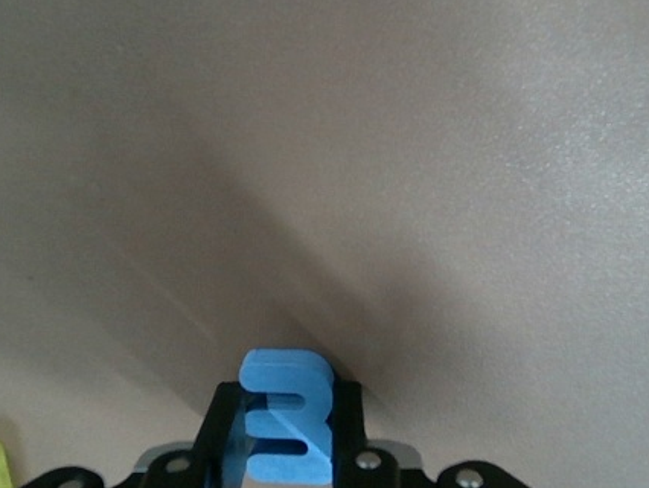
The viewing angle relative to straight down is 21 deg.
